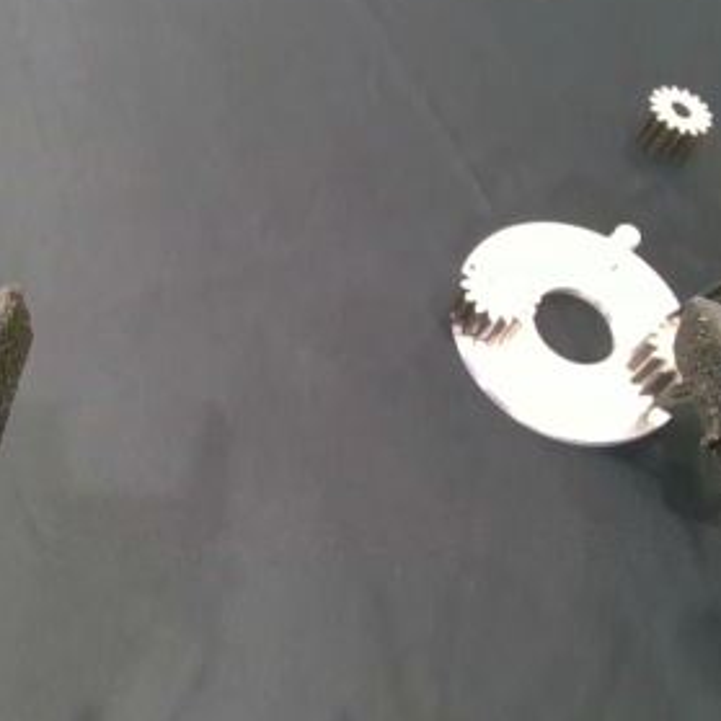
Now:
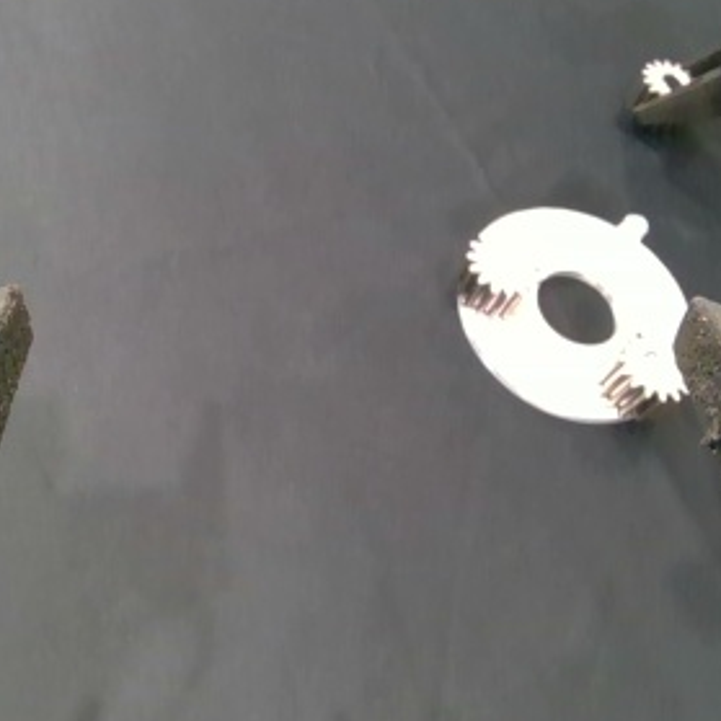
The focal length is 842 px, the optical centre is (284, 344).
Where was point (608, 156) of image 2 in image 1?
[615, 183]
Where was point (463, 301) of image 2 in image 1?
[461, 330]
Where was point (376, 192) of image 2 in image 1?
[374, 219]
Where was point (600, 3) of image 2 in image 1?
[604, 23]
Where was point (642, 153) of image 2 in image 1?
[650, 180]
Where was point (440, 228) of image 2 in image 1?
[440, 260]
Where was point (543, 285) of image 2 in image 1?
[540, 305]
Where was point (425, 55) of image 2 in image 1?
[425, 77]
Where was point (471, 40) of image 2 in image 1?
[472, 61]
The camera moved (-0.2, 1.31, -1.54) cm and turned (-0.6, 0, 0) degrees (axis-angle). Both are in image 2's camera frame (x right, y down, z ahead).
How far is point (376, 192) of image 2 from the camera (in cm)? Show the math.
Same point in image 1: (374, 219)
Lens distortion: small
Without the rotation = (374, 219) rotated by (0.6, 0, 0) degrees = (374, 210)
Disparity in y = 210 - 192 = 18 px
Pixels from centre = 210 - 344 = -134 px
Depth = (focal length * move down - pixels from centre * move ahead) / disparity = (842 * 1.31 - (-134) * (-1.54)) / 18 = (1103.02 - 206.36) / 18 = 896.66 / 18 = 49.8 cm
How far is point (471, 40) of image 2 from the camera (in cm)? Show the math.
Same point in image 1: (472, 61)
Lens distortion: small
Without the rotation = (472, 61) rotated by (0.6, 0, 0) degrees = (473, 51)
Disparity in y = 51 - 40 = 11 px
Pixels from centre = 51 - 344 = -293 px
Depth = (focal length * move down - pixels from centre * move ahead) / disparity = (842 * 1.31 - (-293) * (-1.54)) / 11 = (1103.02 - 451.22) / 11 = 651.8 / 11 = 59.3 cm
